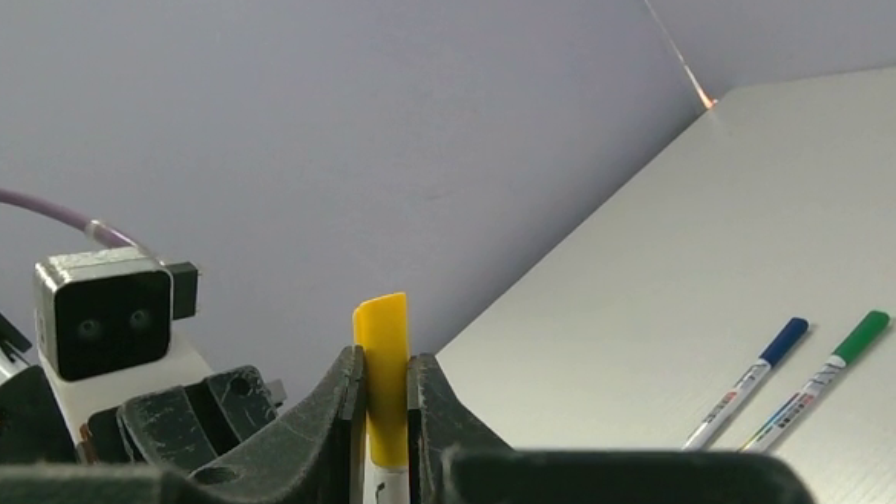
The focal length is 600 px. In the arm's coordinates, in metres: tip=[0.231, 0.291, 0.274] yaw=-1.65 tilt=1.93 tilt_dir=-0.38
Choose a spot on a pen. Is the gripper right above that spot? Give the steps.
Pen: pixel (873, 324)
Spot straight below the gripper: (405, 357)
Offset right in the picture ≈ 0.172 m
Offset up in the picture ≈ 0.210 m
Picture right, in the arm's axes = (cos(yaw), sin(yaw)) = (cos(-1.65), sin(-1.65)) = (-0.079, -0.997)
Picture up, in the arm's axes = (-sin(yaw), cos(yaw)) = (0.997, -0.079)
Move = offset right · picture right + offset up · picture up = 0.172 · (-0.079, -0.997) + 0.210 · (0.997, -0.079) = (0.196, -0.188) m
Goal = tip + move = (0.231, 0.291) + (0.196, -0.188) = (0.427, 0.103) m
Distance to move = √(0.196² + (-0.188)²) = 0.272 m
Lined up (within 0.02 m)? 0.272 ≥ 0.02, so no
